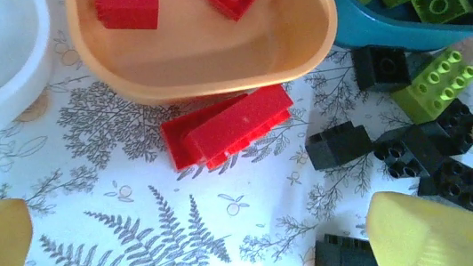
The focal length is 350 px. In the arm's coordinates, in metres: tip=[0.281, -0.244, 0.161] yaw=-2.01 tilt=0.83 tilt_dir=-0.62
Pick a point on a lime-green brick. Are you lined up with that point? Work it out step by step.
Lime-green brick: pixel (446, 77)
Going straight down, the gripper lands at: (156, 216)
Gap right in the image ≈ 0.227 m
Gap up in the image ≈ 0.100 m
Image right, in the arm's axes = (cos(yaw), sin(yaw)) = (cos(-2.01), sin(-2.01)) = (-0.425, -0.905)
Image up, in the arm's axes = (-sin(yaw), cos(yaw)) = (0.905, -0.425)
Move = gap right × image right + gap up × image up = 0.227 × (-0.425, -0.905) + 0.100 × (0.905, -0.425) = (-0.006, -0.248) m
Goal = tip + move = (0.281, -0.244) + (-0.006, -0.248) = (0.275, -0.492) m
Distance to move = √((-0.006)² + (-0.248)²) = 0.248 m
Lined up (within 0.02 m)? 0.248 ≥ 0.02, so no
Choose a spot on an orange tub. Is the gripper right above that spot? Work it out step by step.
Orange tub: pixel (201, 54)
Going straight down, the gripper lands at: (156, 216)
Gap right in the image ≈ 0.031 m
Gap up in the image ≈ 0.115 m
Image right, in the arm's axes = (cos(yaw), sin(yaw)) = (cos(-2.01), sin(-2.01)) = (-0.425, -0.905)
Image up, in the arm's axes = (-sin(yaw), cos(yaw)) = (0.905, -0.425)
Move = gap right × image right + gap up × image up = 0.031 × (-0.425, -0.905) + 0.115 × (0.905, -0.425) = (0.091, -0.077) m
Goal = tip + move = (0.281, -0.244) + (0.091, -0.077) = (0.372, -0.321) m
Distance to move = √(0.091² + (-0.077)²) = 0.119 m
Lined up (within 0.02 m)? 0.119 ≥ 0.02, so no
